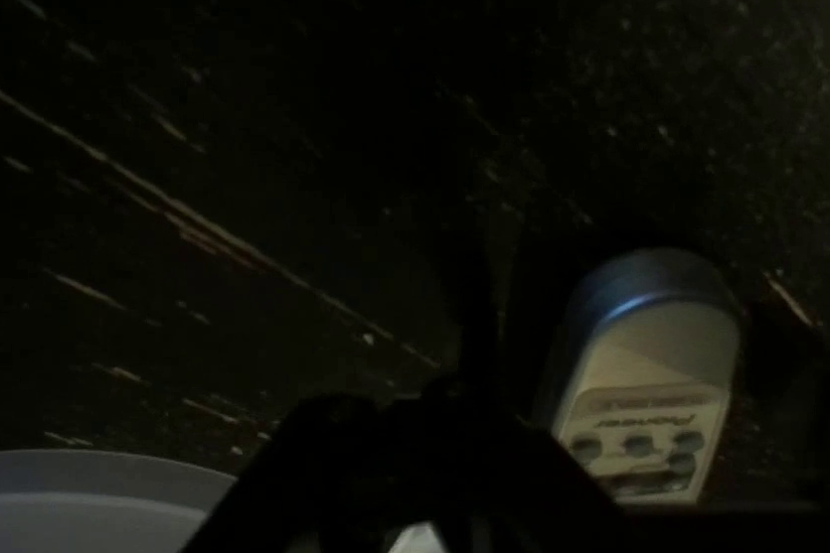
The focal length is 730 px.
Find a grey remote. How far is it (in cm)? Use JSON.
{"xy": [648, 363], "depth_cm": 14.8}
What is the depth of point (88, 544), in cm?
16.0
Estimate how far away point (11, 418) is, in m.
0.166
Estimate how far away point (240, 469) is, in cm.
18.9
